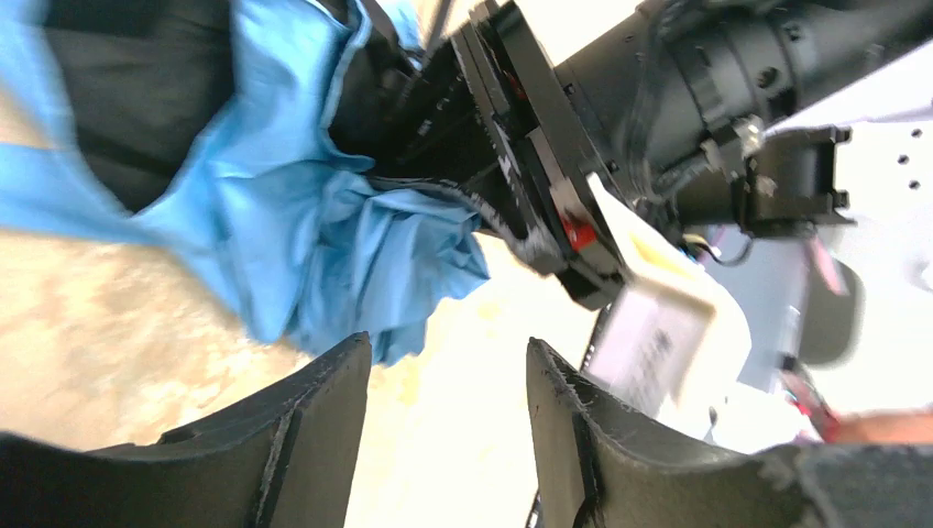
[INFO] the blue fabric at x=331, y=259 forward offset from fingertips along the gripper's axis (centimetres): 5
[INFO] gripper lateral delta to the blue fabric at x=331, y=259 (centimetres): left by 5
